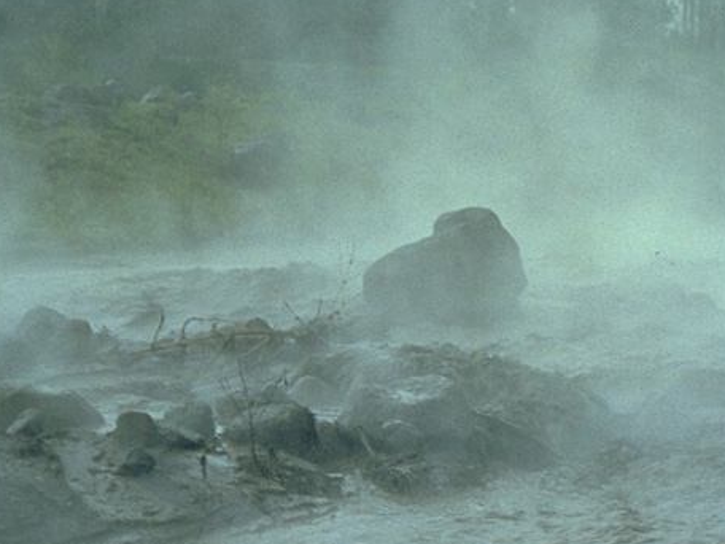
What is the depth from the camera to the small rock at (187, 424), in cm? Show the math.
Edges: (159, 424), (216, 424)
Actual span across the view ≈ 28.2 cm
Span in the image = 216 − 159 = 57 px
Focal length ≈ 1310 px
Distance = focal length × actual span ÷ span in the image = 1310 × 28.2 ÷ 57 = 648.1 cm
